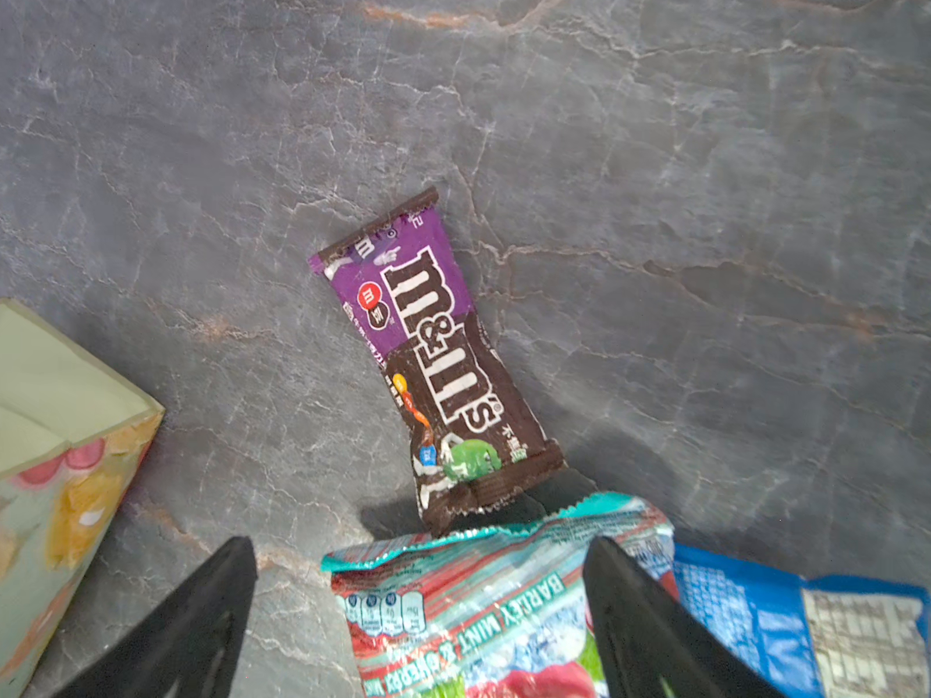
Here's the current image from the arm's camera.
Lateral offset direction of the teal packet at (487, 616) relative to the TCP: left or right? Reply in plain English.
The answer is right.

Which way must you shift to be aligned with the blue packet at (796, 623): left or right? Reply in plain English.
Right.

Along the gripper's pointing direction, how far is the fingertip plane from the blue packet at (796, 623)? Reply in plain English.
0.6 cm ahead.

I need the approach-axis distance from the fingertips to the teal packet at (487, 616). Reply in plain English.
Roughly 1.7 cm ahead of the tips.

